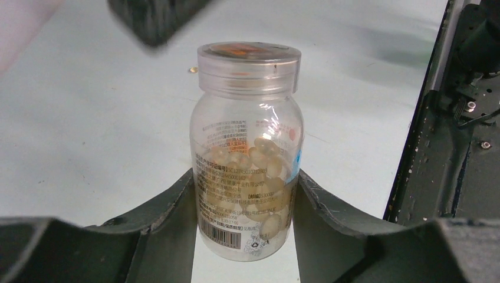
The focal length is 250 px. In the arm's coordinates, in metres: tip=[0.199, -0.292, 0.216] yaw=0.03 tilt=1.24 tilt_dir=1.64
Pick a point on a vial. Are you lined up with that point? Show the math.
Vial: pixel (247, 121)
Spot straight below the gripper: (249, 174)
Gap right in the picture: about 0.007 m
Gap up in the picture: about 0.006 m
Picture right, in the arm's axes = (cos(yaw), sin(yaw)) = (cos(0.03), sin(0.03)) = (1.000, 0.030)
Picture up, in the arm's axes = (-sin(yaw), cos(yaw)) = (-0.030, 1.000)
Move = gap right * picture right + gap up * picture up = 0.007 * (1.000, 0.030) + 0.006 * (-0.030, 1.000) = (0.007, 0.006) m
New position = tip + move = (0.199, -0.292) + (0.007, 0.006) = (0.206, -0.286) m
Length of the move = sqrt(0.007^2 + 0.006^2) = 0.009 m
Lined up (within 0.02 m)? 0.009 < 0.02, so yes
